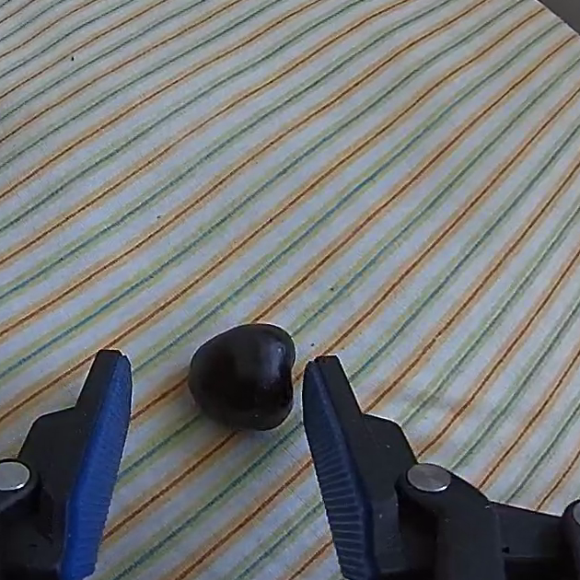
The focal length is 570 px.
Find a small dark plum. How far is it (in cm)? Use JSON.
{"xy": [241, 388], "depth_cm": 11.9}
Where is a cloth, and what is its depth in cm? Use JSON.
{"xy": [300, 106], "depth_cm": 17.7}
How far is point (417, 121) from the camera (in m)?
0.175
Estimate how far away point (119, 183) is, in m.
0.160
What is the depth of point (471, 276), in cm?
14.9
